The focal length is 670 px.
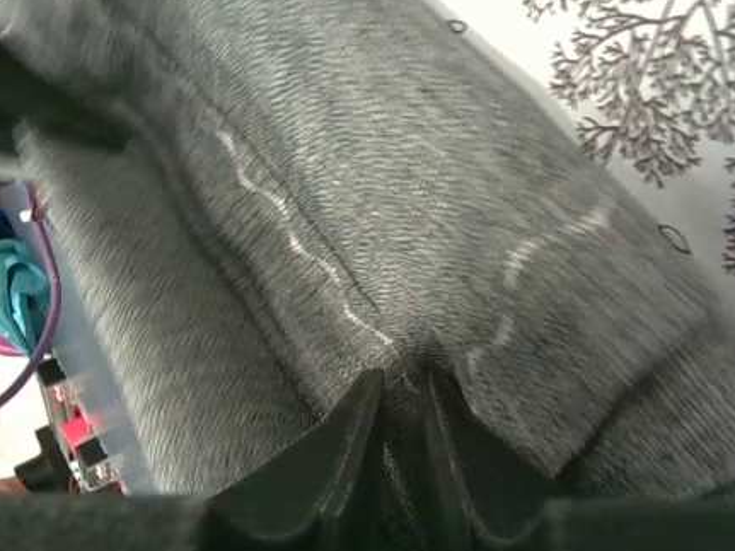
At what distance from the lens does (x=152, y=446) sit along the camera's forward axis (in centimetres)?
14.3

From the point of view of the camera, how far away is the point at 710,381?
0.292ft

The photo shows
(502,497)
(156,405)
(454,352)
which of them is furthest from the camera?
(156,405)

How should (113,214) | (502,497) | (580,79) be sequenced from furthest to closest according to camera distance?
(113,214)
(580,79)
(502,497)

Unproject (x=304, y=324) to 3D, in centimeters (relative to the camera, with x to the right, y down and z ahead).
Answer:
(-1.4, 1.1, 15.1)

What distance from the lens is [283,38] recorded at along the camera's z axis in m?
0.130

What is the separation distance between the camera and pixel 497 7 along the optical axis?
0.344 feet

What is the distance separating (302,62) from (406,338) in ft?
0.182

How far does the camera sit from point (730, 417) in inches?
3.47

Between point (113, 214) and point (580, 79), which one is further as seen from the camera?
point (113, 214)

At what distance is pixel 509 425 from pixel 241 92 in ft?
0.299

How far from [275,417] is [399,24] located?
0.084m

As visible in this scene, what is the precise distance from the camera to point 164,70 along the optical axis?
0.177m

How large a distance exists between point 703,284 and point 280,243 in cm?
9.1

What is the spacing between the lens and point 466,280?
0.111m

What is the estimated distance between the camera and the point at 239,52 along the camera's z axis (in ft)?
0.468

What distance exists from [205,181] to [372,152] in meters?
0.065

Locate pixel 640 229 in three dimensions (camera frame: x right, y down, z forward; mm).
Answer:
(39, -7, 94)

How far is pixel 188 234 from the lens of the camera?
6.71 inches

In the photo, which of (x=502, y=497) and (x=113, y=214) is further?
(x=113, y=214)

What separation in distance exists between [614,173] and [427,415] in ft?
0.170

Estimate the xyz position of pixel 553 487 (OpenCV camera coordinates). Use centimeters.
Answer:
(2.3, 2.7, 8.2)

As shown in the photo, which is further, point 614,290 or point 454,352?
point 454,352
